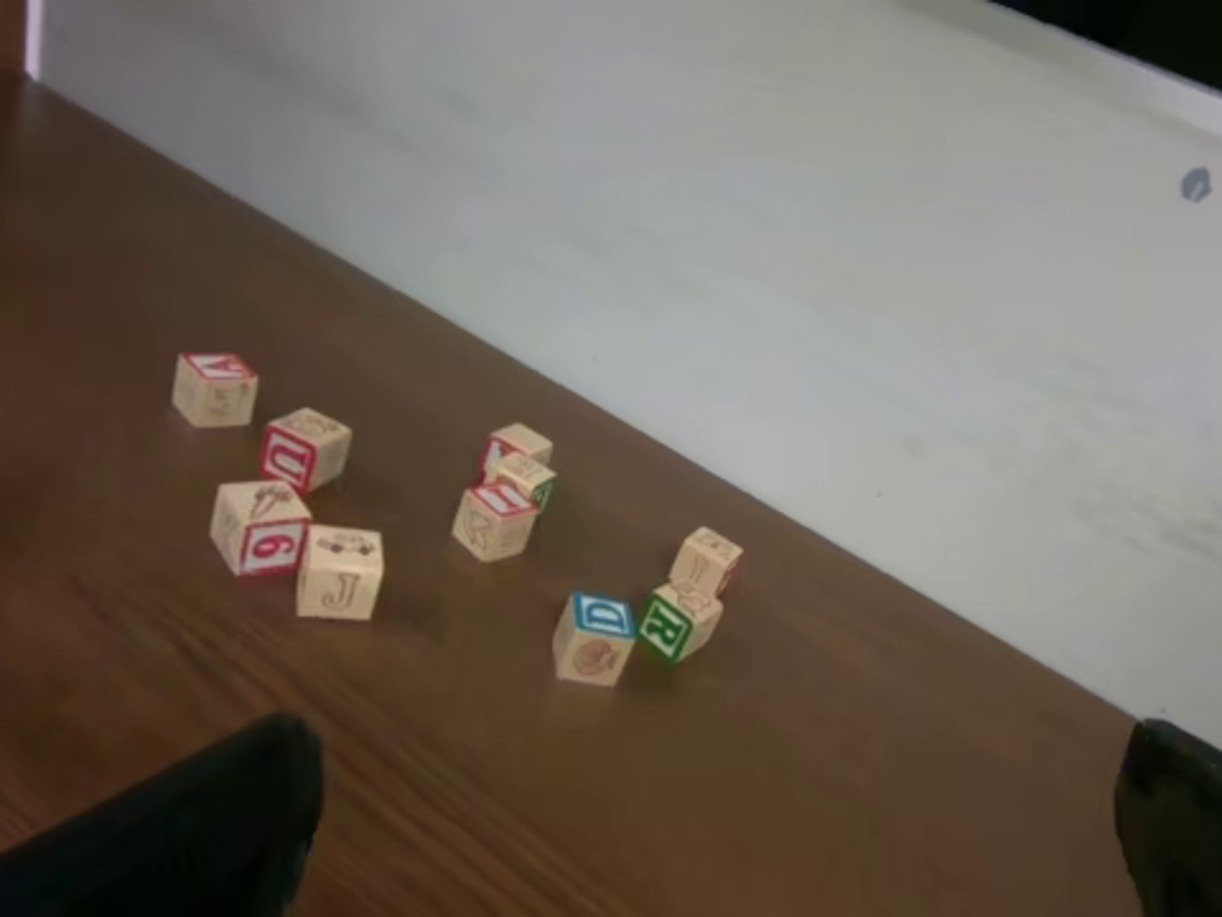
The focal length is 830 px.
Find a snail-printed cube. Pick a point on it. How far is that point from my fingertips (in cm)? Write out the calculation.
Where the fingertips would meet: pixel (714, 759), depth ≈ 9.5 cm
Snail-printed cube: pixel (342, 571), depth ≈ 35.5 cm
Forward = object depth − fingertip depth = 35.5 − 9.5 = 26.0 cm
Right of the fingertips ≈ -16.1 cm
Down from the fingertips ≈ 1.5 cm
Total distance = √(forward² + right² + down²) = √(26.0² + (-16.1)² + 1.5²) = 30.6 cm
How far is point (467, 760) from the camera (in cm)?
32.9
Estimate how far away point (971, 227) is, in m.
0.570
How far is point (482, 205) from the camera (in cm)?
70.4
